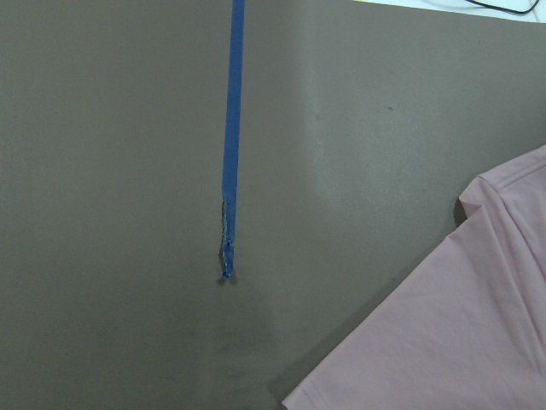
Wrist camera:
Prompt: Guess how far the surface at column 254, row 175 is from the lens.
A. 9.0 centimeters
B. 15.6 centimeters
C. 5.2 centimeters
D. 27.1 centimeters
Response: D

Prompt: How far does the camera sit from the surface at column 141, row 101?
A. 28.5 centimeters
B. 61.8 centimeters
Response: A

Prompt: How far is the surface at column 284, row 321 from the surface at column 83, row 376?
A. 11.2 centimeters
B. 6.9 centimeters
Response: A

